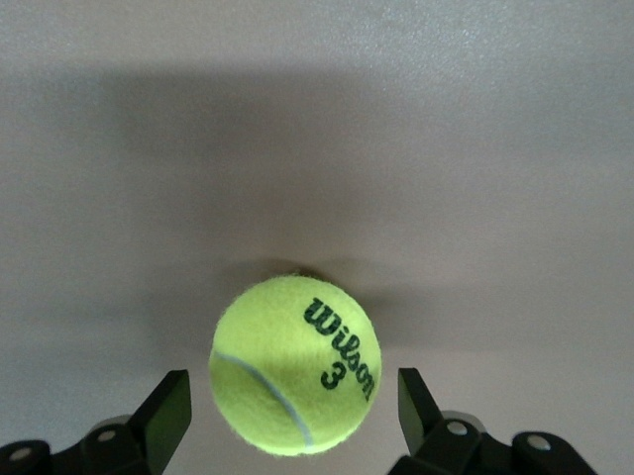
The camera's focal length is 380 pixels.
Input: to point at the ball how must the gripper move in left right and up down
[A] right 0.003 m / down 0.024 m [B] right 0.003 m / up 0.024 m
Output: B
